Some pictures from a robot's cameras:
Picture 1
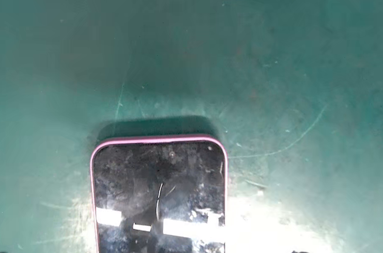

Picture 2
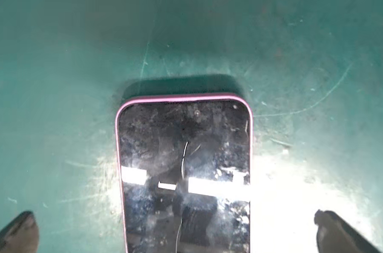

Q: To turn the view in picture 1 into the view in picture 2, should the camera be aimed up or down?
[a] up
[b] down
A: [b] down
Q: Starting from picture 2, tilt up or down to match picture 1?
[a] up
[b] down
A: [a] up
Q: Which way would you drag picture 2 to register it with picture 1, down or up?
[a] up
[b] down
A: [b] down
